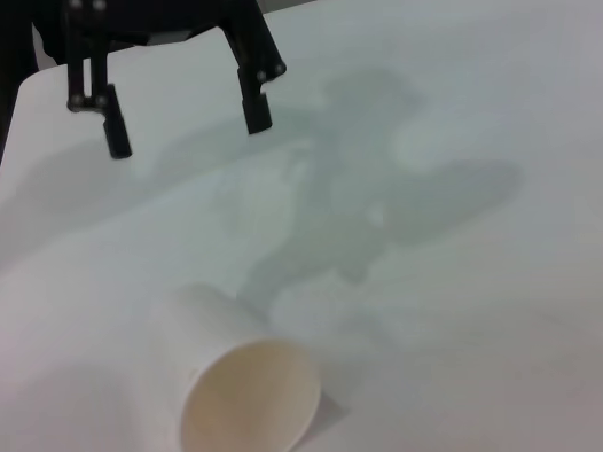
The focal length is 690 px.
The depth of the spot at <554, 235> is 44.2 cm.
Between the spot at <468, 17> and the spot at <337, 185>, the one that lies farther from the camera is the spot at <468, 17>.
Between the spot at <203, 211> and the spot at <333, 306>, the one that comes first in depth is the spot at <333, 306>.
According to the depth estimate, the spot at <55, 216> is 54.2 cm from the camera.
